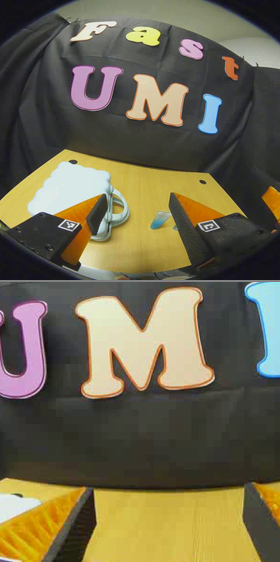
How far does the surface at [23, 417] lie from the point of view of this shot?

Around 36.4 in

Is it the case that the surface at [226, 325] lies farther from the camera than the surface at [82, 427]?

No

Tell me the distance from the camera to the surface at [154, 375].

Around 32.0 in

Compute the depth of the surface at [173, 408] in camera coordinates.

Around 32.0 in

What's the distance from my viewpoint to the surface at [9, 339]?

Around 34.5 in

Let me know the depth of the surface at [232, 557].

Around 20.9 in

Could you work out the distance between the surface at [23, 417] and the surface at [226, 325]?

Around 27.2 in

